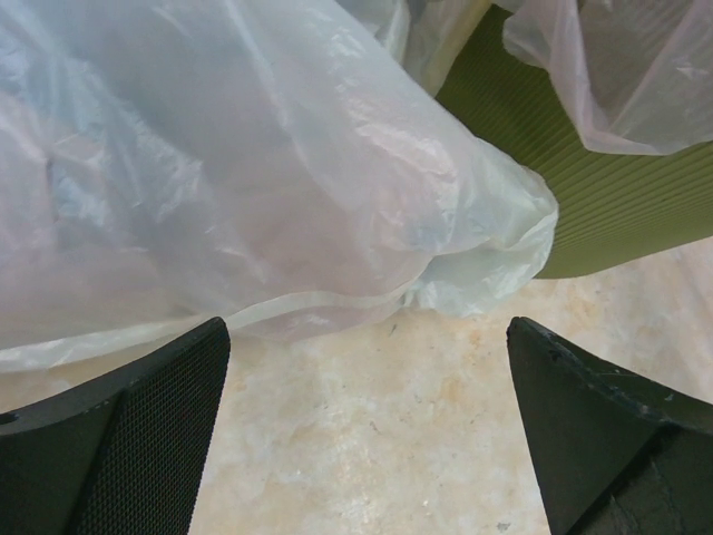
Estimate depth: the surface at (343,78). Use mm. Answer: 180 millimeters
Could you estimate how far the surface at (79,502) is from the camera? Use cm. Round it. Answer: 7 centimeters
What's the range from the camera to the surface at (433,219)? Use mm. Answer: 197 millimeters
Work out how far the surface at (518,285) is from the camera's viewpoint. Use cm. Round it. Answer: 30 centimeters
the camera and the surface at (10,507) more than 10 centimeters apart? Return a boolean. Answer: false
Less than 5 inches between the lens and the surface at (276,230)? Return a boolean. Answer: false
